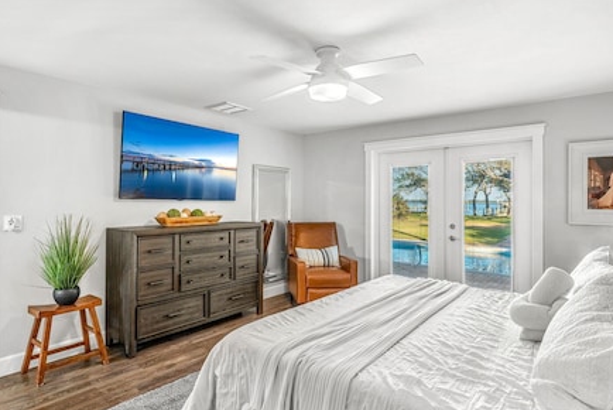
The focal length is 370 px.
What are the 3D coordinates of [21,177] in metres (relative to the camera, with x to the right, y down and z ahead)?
(-2.26, -0.22, 2.85)

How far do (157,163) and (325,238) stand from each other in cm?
234

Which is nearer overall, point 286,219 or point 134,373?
point 134,373

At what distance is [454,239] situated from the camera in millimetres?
4416

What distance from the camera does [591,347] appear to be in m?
1.21

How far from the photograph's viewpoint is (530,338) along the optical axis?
1.85m

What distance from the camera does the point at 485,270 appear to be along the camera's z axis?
426cm

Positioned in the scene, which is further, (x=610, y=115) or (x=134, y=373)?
(x=610, y=115)

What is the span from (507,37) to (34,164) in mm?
3563

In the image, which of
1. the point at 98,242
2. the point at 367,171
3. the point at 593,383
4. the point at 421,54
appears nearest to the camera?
the point at 593,383

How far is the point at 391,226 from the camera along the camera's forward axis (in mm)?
4927

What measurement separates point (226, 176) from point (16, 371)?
8.67ft

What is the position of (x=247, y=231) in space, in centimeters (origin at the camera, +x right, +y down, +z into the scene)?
(-69, 30, 426)

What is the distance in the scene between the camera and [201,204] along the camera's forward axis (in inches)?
167

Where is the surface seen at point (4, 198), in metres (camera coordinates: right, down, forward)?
(-2.32, -0.05, 2.76)

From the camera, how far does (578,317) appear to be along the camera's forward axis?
1.37 meters

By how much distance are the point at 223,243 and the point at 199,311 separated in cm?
73

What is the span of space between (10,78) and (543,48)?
3.86 m

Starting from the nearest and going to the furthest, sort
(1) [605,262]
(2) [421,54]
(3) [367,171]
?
(1) [605,262] < (2) [421,54] < (3) [367,171]

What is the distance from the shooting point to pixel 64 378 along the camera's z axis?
2717 mm

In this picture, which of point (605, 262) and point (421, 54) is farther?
point (421, 54)

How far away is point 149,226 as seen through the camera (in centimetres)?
363

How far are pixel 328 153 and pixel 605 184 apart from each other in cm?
310
